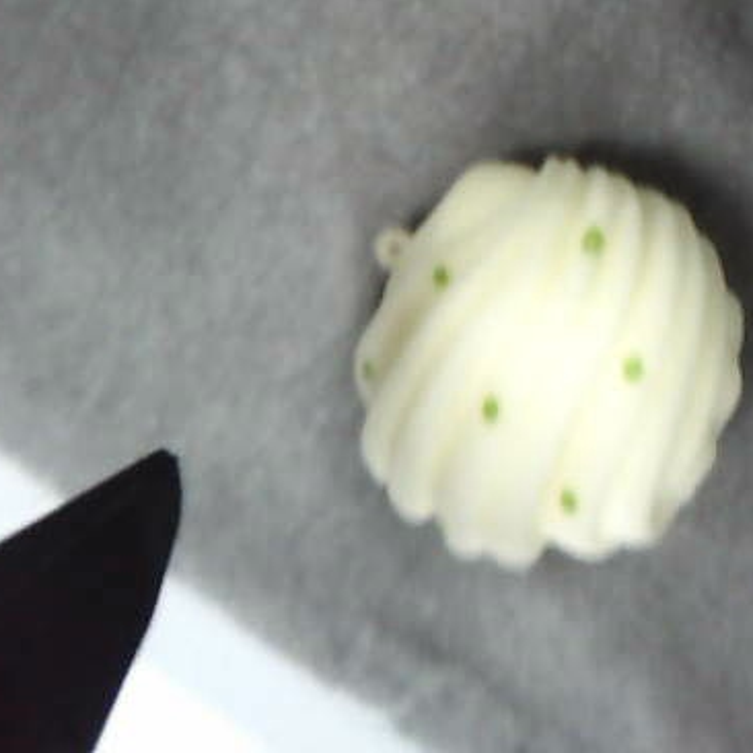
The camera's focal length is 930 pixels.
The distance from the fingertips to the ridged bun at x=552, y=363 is 18mm.
